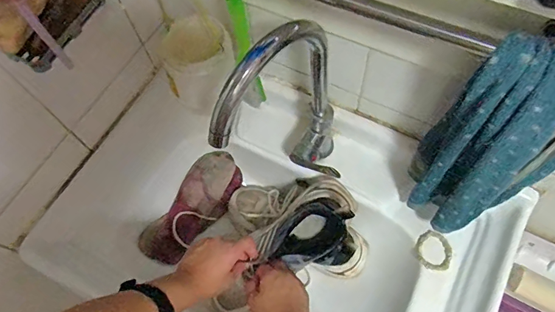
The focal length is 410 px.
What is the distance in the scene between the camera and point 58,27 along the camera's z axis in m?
0.473

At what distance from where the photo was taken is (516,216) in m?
0.629

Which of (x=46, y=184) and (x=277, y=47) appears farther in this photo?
(x=46, y=184)

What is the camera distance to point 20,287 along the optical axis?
2.059ft

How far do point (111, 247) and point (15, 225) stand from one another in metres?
0.146

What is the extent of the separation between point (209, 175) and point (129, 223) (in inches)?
6.57

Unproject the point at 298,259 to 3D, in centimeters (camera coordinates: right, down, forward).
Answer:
(3.2, 15.6, 62.1)

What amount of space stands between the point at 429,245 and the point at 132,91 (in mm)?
573

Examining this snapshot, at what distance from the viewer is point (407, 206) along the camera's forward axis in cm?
68.0

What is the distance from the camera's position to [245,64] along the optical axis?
398 mm

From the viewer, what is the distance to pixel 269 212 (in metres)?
0.753

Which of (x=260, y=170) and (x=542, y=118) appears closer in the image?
(x=542, y=118)

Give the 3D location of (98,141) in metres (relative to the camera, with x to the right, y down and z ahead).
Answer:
(-0.312, -0.025, 0.716)

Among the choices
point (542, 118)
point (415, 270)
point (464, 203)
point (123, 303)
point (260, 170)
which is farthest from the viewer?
point (260, 170)

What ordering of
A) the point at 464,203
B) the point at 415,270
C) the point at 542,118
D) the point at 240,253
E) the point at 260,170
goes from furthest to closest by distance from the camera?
the point at 260,170 > the point at 415,270 > the point at 240,253 > the point at 464,203 > the point at 542,118

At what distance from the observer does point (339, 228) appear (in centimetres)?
60.1

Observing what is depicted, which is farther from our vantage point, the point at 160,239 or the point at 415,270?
the point at 160,239

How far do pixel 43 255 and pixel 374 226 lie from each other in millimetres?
562

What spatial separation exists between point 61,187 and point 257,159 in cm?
34.6

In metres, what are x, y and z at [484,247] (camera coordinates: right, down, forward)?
(0.320, 0.142, 0.635)

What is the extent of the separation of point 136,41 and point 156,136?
16.6 centimetres

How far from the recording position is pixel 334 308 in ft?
2.378

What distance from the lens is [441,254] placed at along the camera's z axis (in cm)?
64.9
